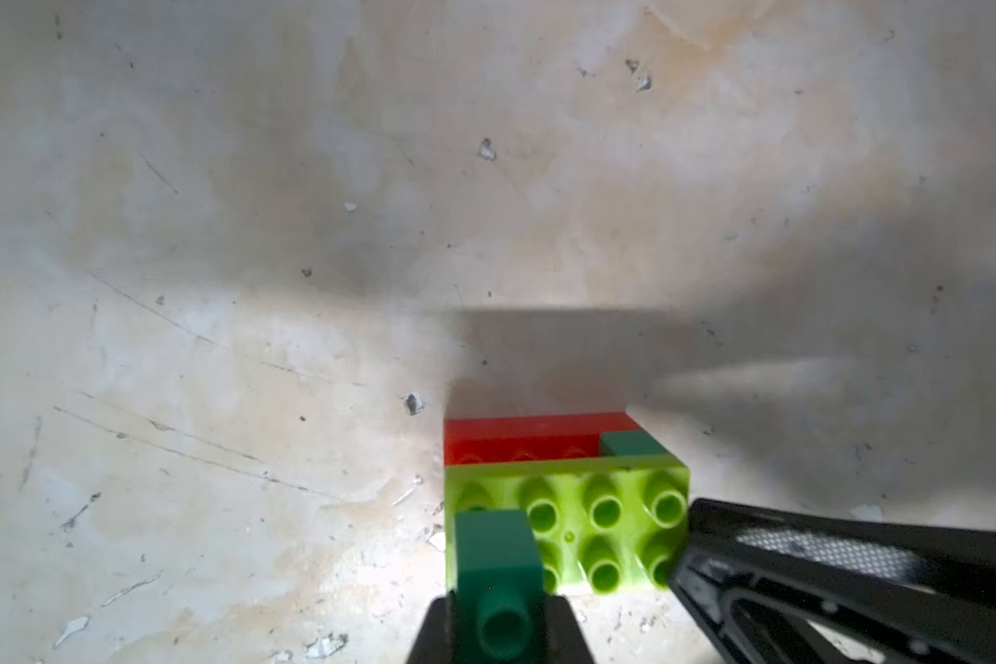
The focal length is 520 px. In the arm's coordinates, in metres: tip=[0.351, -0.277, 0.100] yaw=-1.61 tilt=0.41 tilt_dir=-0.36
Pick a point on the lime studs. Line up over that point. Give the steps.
Lime studs: pixel (602, 518)
Spot straight below the gripper: (474, 460)
Gap right in the picture ≈ 0.029 m
Gap up in the picture ≈ 0.001 m
Picture right, in the arm's axes = (cos(yaw), sin(yaw)) = (cos(-1.61), sin(-1.61)) = (-0.039, -0.999)
Picture up, in the arm's axes = (-sin(yaw), cos(yaw)) = (0.999, -0.039)
Move = gap right × picture right + gap up × picture up = 0.029 × (-0.039, -0.999) + 0.001 × (0.999, -0.039) = (0.000, -0.029) m
New position = tip + move = (0.351, -0.277) + (0.000, -0.029) = (0.351, -0.306) m
Length of the move = √(0.000² + (-0.029)²) = 0.029 m
Already lined up (within 0.02 m)? 0.029 ≥ 0.02, so no
